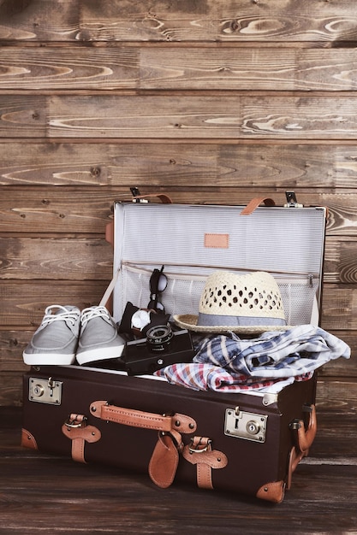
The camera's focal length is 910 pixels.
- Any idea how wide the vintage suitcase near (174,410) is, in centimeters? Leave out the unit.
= 50.2
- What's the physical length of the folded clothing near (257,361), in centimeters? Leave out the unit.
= 38.0
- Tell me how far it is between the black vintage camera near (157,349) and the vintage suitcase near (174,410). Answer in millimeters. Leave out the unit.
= 138
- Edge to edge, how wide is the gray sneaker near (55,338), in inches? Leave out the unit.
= 3.6
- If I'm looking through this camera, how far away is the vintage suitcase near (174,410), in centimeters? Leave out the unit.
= 179.1
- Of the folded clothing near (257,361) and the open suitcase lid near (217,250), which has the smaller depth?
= folded clothing
